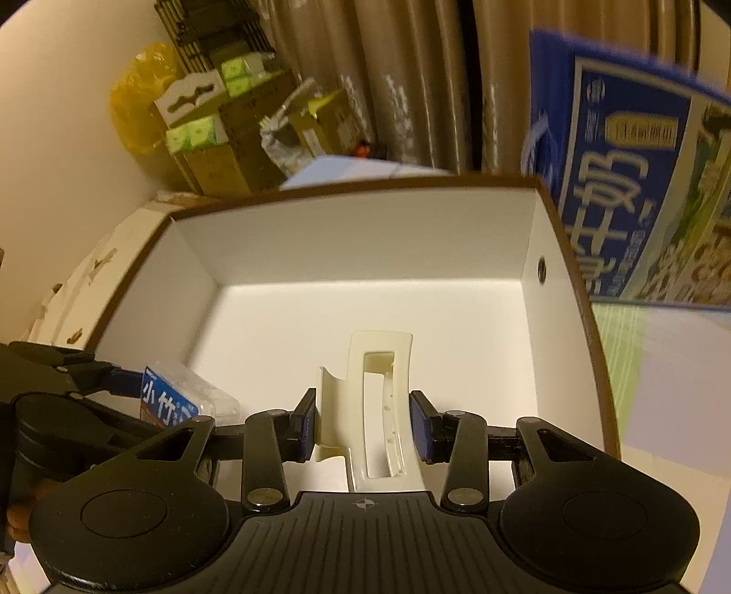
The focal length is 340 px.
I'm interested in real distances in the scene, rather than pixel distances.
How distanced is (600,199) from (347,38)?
4.791 feet

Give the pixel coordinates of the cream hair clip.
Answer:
(373, 411)

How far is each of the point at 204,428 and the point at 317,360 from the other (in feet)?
0.71

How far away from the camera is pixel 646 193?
170mm

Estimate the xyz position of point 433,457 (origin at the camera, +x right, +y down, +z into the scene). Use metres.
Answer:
(0.021, 0.043, 0.097)

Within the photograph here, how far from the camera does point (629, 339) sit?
9.67 inches

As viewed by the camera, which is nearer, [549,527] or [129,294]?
[549,527]

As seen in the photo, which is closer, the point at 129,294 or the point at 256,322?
the point at 129,294

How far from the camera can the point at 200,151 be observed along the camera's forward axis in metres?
0.93

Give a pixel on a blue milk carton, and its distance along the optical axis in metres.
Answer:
(631, 192), 0.176 metres

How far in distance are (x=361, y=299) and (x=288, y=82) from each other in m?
1.10

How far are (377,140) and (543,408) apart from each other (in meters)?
1.62

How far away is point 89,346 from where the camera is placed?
0.21 metres

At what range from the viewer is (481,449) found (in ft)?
0.24

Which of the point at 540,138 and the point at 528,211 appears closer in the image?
the point at 540,138

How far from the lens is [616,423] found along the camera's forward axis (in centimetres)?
11.3

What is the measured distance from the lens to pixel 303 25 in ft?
3.70

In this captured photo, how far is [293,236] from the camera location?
0.30m

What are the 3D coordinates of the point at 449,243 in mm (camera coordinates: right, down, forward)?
(72, -63, 283)
